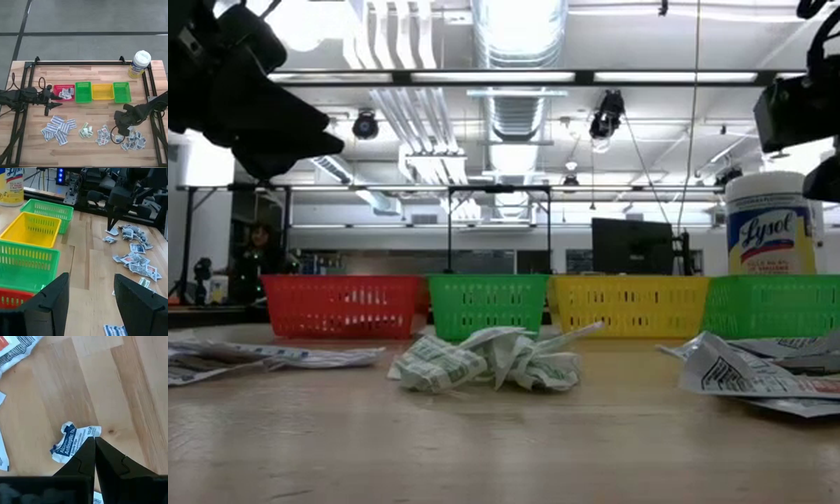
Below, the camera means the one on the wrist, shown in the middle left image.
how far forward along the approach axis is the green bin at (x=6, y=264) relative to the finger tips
7.9 inches
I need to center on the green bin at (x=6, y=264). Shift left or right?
Left
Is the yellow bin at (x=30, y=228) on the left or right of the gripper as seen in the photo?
Left
